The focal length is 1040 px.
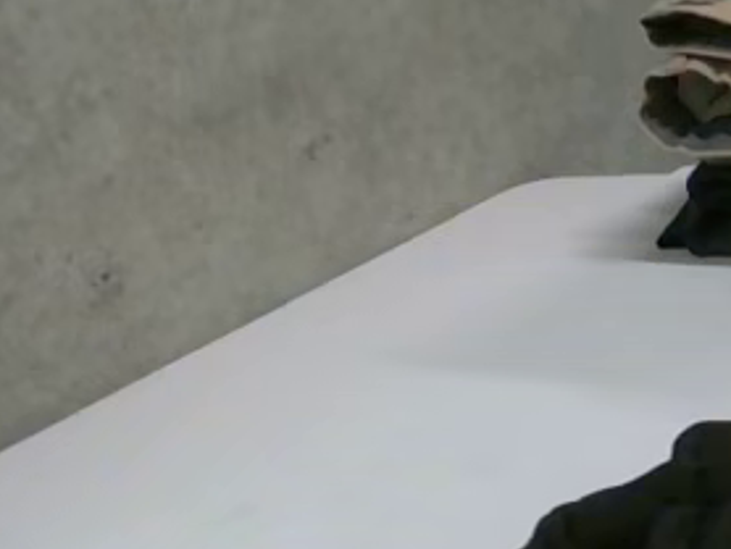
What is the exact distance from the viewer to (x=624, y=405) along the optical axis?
0.487 metres

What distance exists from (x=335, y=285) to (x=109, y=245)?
18.9 centimetres

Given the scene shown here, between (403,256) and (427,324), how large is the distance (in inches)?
7.78

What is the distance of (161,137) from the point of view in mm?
758

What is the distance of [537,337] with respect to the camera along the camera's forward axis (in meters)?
0.601

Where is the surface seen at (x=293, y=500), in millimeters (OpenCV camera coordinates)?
(-33, 106, 497)

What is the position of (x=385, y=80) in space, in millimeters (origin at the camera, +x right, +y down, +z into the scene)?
(18, -169, 890)

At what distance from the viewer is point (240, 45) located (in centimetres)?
79.6

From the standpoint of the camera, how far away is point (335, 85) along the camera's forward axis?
33.66 inches

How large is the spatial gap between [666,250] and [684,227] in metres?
0.029

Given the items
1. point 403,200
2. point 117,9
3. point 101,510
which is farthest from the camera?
point 403,200

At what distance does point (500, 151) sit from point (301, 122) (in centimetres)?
23.8

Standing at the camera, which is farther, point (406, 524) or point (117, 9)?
point (117, 9)

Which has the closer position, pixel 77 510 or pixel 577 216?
pixel 77 510

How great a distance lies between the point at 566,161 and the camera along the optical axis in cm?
104.9

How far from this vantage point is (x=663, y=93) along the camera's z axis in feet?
1.966

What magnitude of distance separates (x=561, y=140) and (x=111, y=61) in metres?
0.492

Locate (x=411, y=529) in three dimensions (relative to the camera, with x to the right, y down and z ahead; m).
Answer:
(0.020, 0.107, 0.441)

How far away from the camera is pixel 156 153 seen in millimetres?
756

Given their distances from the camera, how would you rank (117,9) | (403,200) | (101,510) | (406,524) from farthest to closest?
(403,200), (117,9), (101,510), (406,524)

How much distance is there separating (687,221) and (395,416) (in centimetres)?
24.1

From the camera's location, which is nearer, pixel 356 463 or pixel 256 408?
pixel 356 463

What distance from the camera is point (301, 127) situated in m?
0.836
